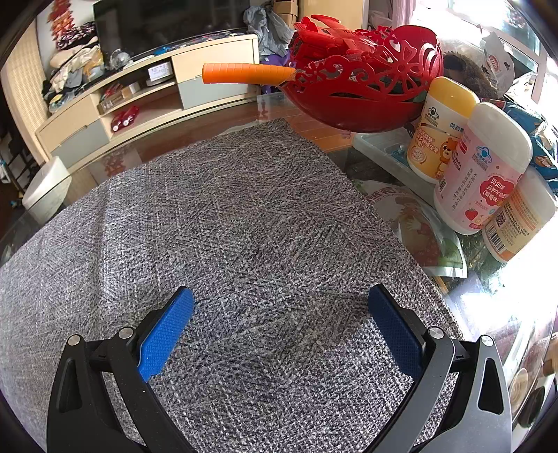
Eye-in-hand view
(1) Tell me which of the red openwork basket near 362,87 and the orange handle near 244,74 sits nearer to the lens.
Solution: The red openwork basket, it seems.
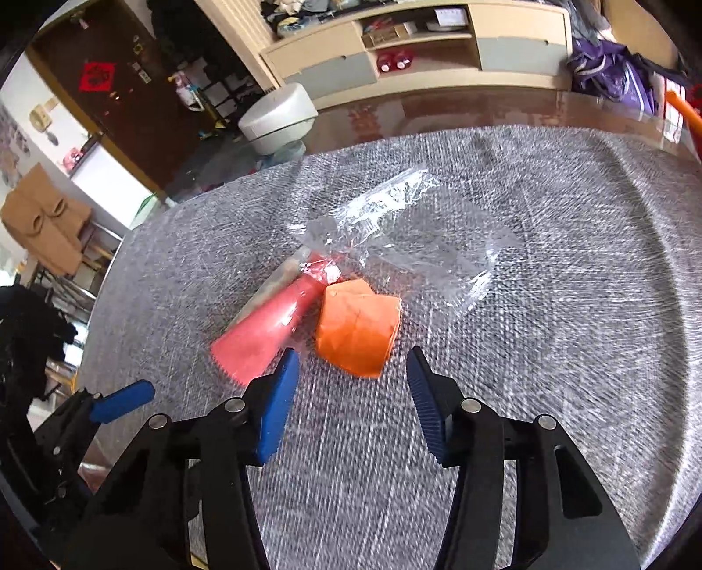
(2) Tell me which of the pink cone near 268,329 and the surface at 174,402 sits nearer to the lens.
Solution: The pink cone near 268,329, it seems.
